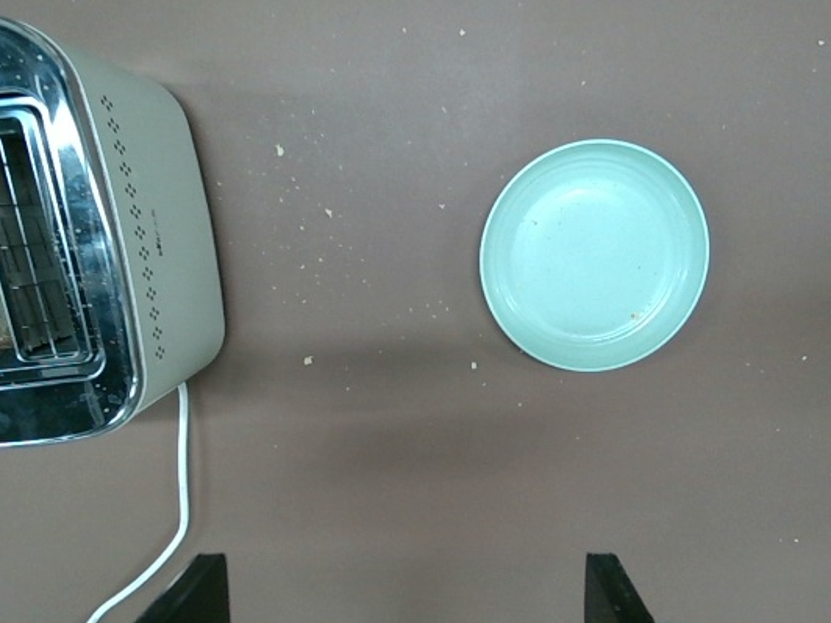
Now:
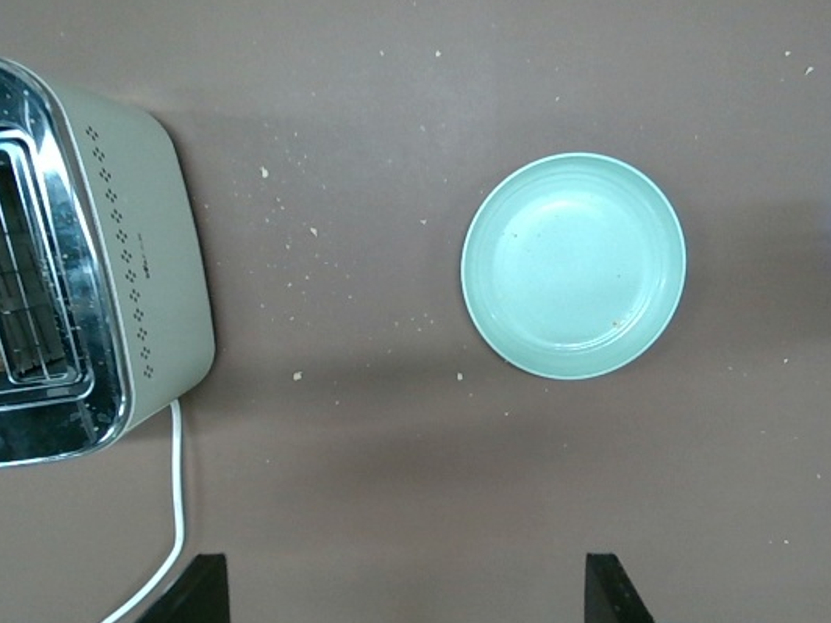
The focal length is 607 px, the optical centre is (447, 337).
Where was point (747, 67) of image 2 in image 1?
[779, 56]
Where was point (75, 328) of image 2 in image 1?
[87, 306]
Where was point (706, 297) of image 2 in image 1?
[727, 291]
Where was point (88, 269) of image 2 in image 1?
[101, 245]
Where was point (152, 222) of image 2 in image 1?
[165, 198]
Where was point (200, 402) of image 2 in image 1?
[208, 384]
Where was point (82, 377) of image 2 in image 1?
[92, 356]
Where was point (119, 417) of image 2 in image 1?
[130, 399]
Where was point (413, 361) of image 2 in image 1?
[426, 349]
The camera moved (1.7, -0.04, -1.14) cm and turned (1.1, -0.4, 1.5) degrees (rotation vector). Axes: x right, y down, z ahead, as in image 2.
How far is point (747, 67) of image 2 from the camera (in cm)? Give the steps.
Match in image 1: (779, 56)
Lens distortion: small
Corrected for the turn = (779, 56) rotated by (-1.1, 0.4, -1.5) degrees = (774, 60)
Shift in x = 774 − 747 = 27 px
Pixels from centre = 774 − 447 = 327 px
Depth = (focal length × move right − pixels from centre × move ahead) ÷ shift = (607 × 1.7 − 327 × (-1.14)) ÷ 27 = (1031.9 − (-372.78)) ÷ 27 = 1404.68 ÷ 27 = 52.0 cm
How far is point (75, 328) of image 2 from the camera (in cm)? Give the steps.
Match in image 1: (87, 306)
Lens distortion: small
Corrected for the turn = (87, 306) rotated by (-1.1, 0.4, -1.5) degrees = (92, 327)
Shift in x = 92 − 75 = 17 px
Pixels from centre = 92 − 447 = -355 px
Depth = (focal length × move right − pixels from centre × move ahead) ÷ shift = (607 × 1.7 − (-355) × (-1.14)) ÷ 17 = (1031.9 − 404.7) ÷ 17 = 627.2 ÷ 17 = 36.9 cm
